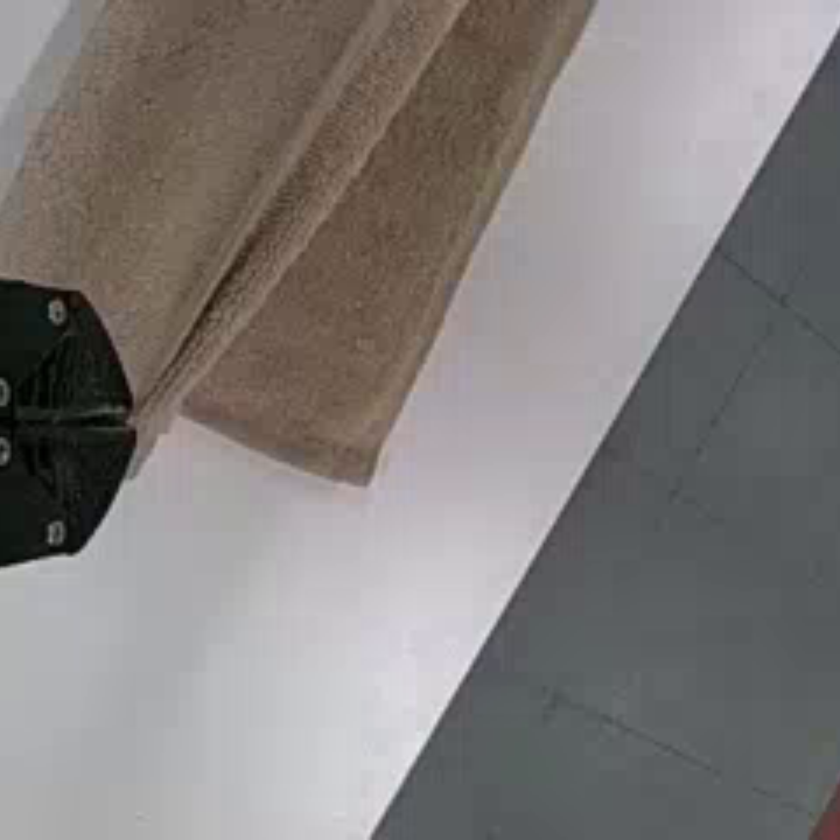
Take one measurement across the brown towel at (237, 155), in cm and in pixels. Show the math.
Actual span ≈ 17.1 cm
Opposite edges: (70, 77), (463, 261)
Span in the image = sqrt((463 - 70)^2 + (261 - 77)^2) = 434 px
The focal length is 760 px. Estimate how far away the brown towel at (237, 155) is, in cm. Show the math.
Distance from the camera = focal length * actual span / span in the image = 760 * 17.1 / 434 = 29.9 cm
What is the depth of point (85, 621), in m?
0.313
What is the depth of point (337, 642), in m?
0.347
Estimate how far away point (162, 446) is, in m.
0.312
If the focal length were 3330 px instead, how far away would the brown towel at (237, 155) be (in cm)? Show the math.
Distance from the camera = focal length * actual span / span in the image = 3330 * 17.1 / 434 = 131.2 cm
